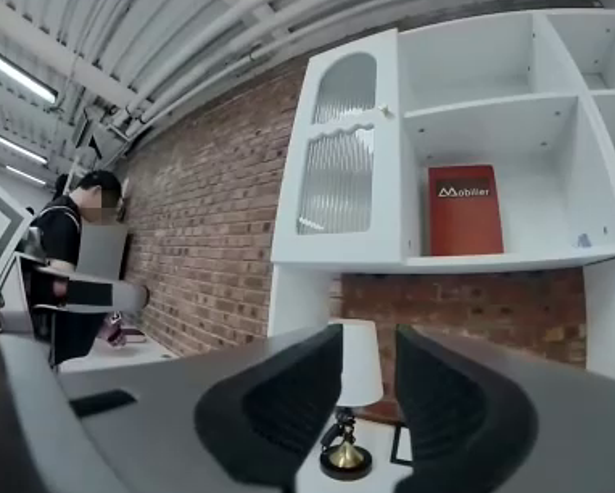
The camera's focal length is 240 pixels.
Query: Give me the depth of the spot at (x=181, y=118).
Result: Roughly 2161 millimetres
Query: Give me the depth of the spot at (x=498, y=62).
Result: Roughly 456 millimetres
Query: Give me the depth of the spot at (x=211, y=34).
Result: Roughly 1161 millimetres
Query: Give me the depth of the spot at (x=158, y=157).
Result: Roughly 2217 millimetres
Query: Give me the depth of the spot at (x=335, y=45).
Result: Roughly 1114 millimetres
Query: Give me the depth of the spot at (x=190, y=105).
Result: Roughly 1979 millimetres
